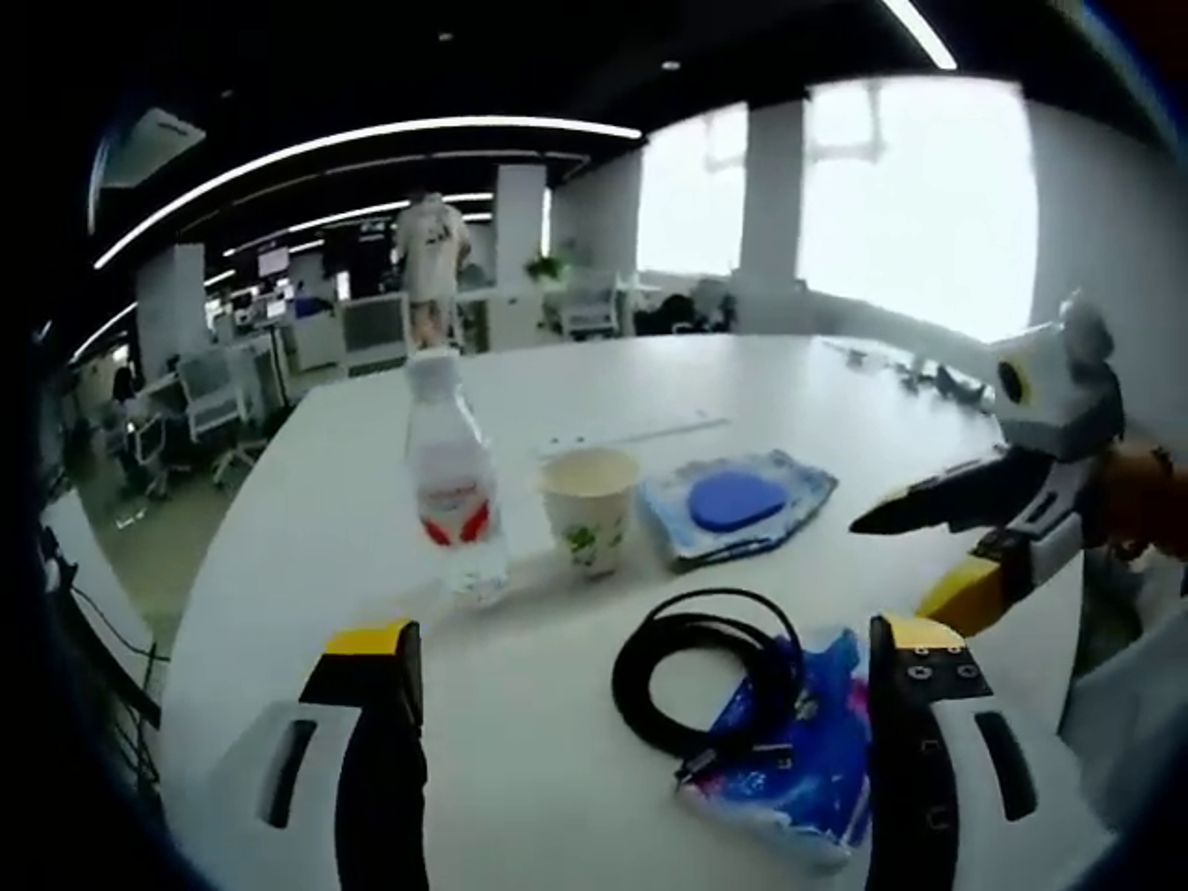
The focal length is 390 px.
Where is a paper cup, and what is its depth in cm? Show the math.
Pixel: (587, 483)
Endpoints: (590, 448), (590, 576)
Apparent size = 576 - 448 = 128 px
Real size: about 9.8 cm
Distance from the camera = focal length * real size / apparent size = 390 * 9.8 / 128 = 29.9 cm
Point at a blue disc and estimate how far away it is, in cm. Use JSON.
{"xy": [732, 500], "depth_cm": 37.2}
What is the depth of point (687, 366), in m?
0.85
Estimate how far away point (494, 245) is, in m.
4.61
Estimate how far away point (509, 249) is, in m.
4.70
